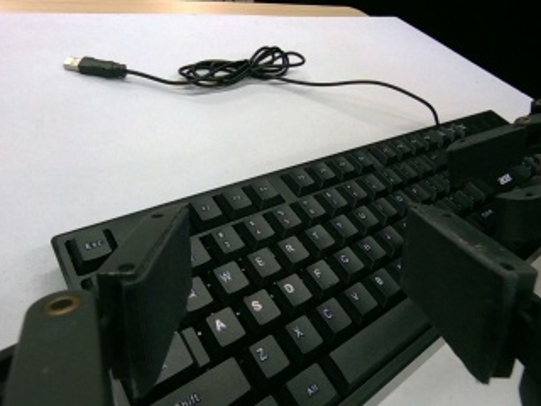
- the point at (313, 104) camera range: 34.3 centimetres
- distance camera to the letter keys near (291, 249): 18.5 centimetres
- distance from the letter keys near (291, 249) to the point at (102, 337): 13.0 centimetres
